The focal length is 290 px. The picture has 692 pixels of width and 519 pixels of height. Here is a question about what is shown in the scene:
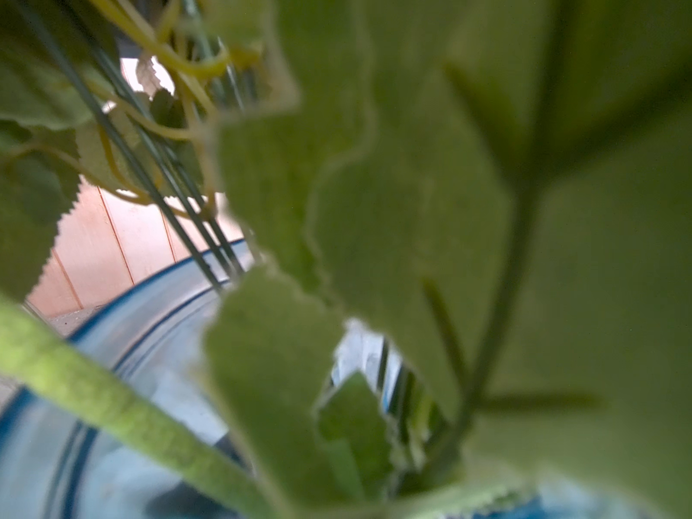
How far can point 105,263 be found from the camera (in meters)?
0.428

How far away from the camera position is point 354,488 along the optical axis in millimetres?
69

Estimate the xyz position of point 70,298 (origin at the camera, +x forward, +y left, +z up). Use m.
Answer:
(0.421, 0.395, -0.053)

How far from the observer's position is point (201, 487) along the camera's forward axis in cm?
6.6

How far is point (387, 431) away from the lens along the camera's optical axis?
0.262 feet

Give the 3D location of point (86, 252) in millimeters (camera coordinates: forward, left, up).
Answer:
(413, 364, 9)

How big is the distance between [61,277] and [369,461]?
52.3cm

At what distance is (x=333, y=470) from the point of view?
0.070m

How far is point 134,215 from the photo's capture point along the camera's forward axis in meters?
0.426

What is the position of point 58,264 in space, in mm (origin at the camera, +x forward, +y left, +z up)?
(403, 395, -6)

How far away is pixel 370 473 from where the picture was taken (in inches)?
2.68

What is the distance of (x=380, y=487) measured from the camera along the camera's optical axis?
0.064 metres

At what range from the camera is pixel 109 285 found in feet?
1.442
